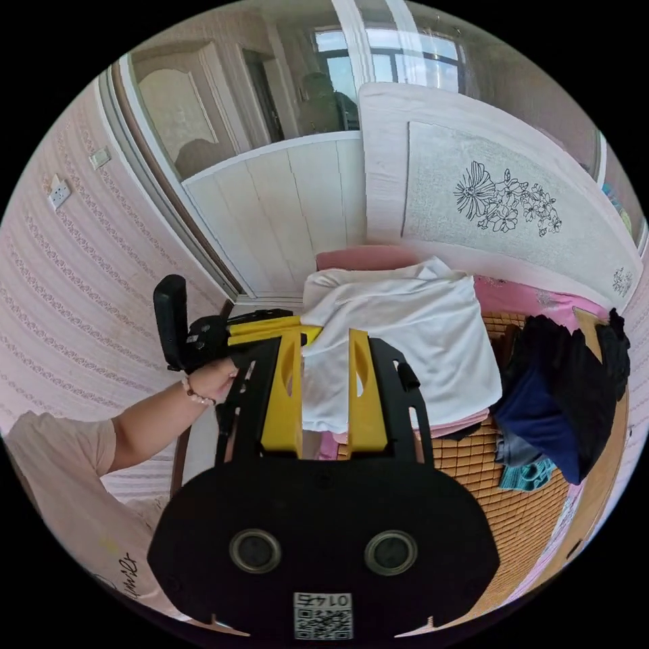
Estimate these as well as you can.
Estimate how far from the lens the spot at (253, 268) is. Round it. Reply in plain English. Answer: Maybe 102 centimeters.
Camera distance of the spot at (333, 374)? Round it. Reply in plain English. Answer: 22 centimeters or so.
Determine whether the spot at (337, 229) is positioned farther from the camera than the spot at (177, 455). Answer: No.
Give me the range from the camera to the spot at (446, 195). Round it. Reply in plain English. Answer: Somewhere near 35 centimeters.
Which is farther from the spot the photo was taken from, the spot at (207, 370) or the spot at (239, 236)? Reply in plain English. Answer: The spot at (239, 236), it's more distant.
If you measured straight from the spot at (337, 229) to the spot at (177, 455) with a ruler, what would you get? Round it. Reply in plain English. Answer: approx 156 centimeters
